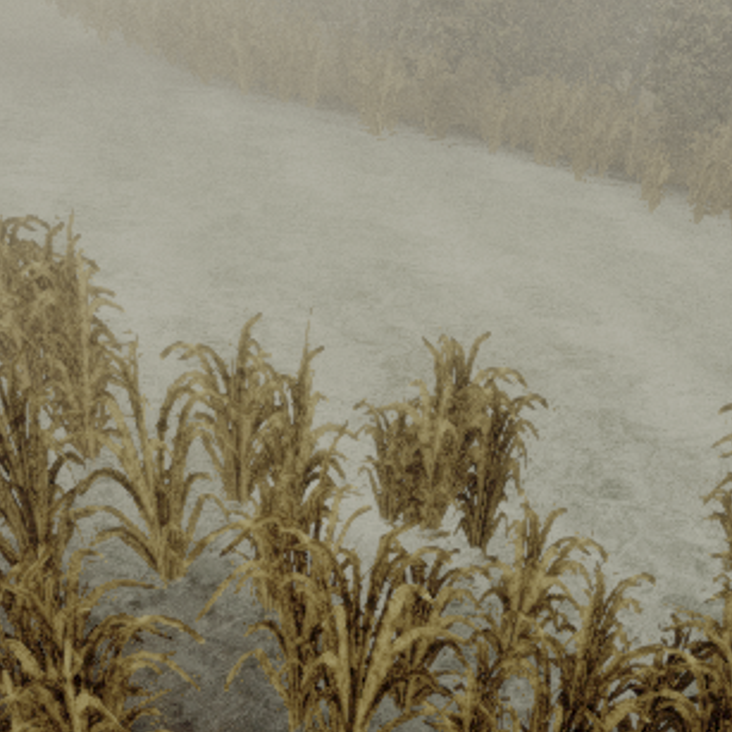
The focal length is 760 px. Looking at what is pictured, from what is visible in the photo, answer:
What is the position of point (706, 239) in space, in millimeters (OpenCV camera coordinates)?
(7321, -2680, 15983)

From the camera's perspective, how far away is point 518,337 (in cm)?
1085

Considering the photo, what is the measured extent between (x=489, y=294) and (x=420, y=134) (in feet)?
33.7

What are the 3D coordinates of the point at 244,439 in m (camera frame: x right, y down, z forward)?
(-0.97, 0.66, 6.66)

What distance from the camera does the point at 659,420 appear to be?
8.96 metres

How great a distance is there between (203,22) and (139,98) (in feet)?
11.2

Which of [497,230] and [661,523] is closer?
[661,523]

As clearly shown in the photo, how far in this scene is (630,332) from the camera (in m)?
11.3

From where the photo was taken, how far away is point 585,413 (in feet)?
29.5

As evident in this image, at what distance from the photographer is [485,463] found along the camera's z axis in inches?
238

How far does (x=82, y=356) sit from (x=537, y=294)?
7475 mm

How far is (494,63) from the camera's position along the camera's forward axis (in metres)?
21.2

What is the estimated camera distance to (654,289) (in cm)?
1307

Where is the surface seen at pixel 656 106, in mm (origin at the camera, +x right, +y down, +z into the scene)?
(7521, -6511, 19872)

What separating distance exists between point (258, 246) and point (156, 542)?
794 centimetres

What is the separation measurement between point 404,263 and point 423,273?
46cm

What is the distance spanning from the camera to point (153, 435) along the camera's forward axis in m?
7.99

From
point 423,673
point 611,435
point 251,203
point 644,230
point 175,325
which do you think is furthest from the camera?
point 644,230

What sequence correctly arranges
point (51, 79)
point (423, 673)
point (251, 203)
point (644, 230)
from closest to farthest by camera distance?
1. point (423, 673)
2. point (251, 203)
3. point (644, 230)
4. point (51, 79)

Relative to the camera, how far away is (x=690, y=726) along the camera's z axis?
11.1ft

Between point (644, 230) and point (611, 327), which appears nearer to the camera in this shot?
point (611, 327)

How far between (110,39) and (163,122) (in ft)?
33.7

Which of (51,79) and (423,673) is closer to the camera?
(423,673)
